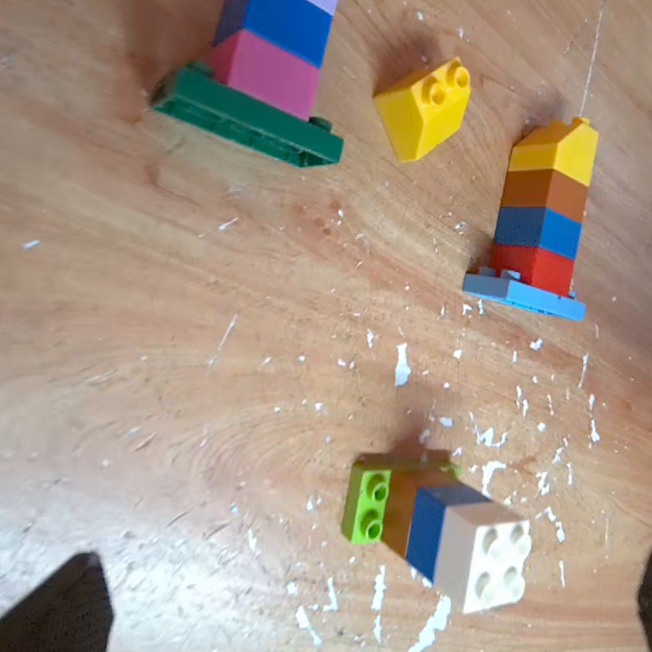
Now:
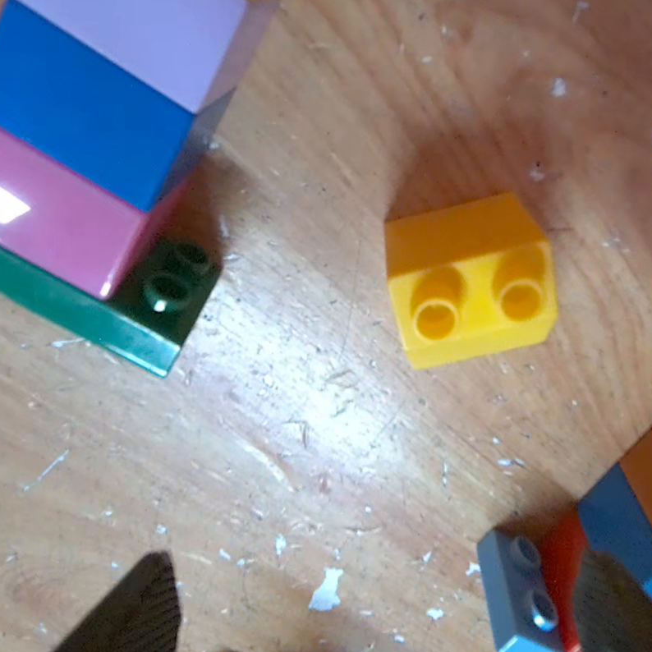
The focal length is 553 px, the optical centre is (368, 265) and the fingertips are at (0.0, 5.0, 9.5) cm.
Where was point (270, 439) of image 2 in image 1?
[350, 255]
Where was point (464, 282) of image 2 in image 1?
[436, 82]
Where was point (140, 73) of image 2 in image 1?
out of view
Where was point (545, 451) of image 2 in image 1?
[472, 212]
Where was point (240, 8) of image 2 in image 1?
out of view
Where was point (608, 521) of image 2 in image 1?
[510, 229]
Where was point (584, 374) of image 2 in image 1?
[472, 160]
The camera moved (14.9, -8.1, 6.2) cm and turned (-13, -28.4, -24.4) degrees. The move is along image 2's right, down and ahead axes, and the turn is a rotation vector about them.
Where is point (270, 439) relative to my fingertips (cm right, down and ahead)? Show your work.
Match in image 1: (350, 255)
Lens distortion: small
With the camera's turn undone = (350, 255) rotated by (13, 28.4, 24.4) degrees = (677, 177)
Shift in x = 677 − 270 = 407 px
Pixels from centre = 677 − 368 = 309 px
Depth = (focal length × move right − pixels from centre × move ahead) ÷ shift = (553 × 14.9 − 309 × 6.2) ÷ 407 = (8239.7 − 1915.8) ÷ 407 = 6323.9 ÷ 407 = 15.5 cm
Right of the camera ≈ -2.8 cm
Down from the camera ≈ 4.6 cm
From the fingertips = (right, down, depth) − fingertips = (-2.8, 4.6, 15.5) − (0.0, 5.0, 9.5) = (-2.8, -0.4, 6.0) cm
Between the fingers? no
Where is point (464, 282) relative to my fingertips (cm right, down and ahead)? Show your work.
Match in image 1: (436, 82)
Lens distortion: small
With the camera's turn undone = (436, 82) rotated by (13, 28.4, 24.4) degrees = (928, -7)
Shift in x = 928 − 464 = 464 px
Pixels from centre = 928 − 368 = 560 px
Depth = (focal length × move right − pixels from centre × move ahead) ÷ shift = (553 × 14.9 − 560 × 6.2) ÷ 464 = (8239.7 − 3472) ÷ 464 = 4767.7 ÷ 464 = 10.3 cm
Right of the camera = (x − centre x) × depth ÷ focal length = (464 − 368) × 10.3 ÷ 553 = 1.8 cm
Down from the camera = (y − centre y) × depth ÷ focal length = (282 − 265) × 10.3 ÷ 553 = 0.3 cm
From the fingertips = (right, down, depth) − fingertips = (1.8, 0.3, 10.3) − (0.0, 5.0, 9.5) = (1.8, -4.7, 0.8) cm
Between the fingers? no
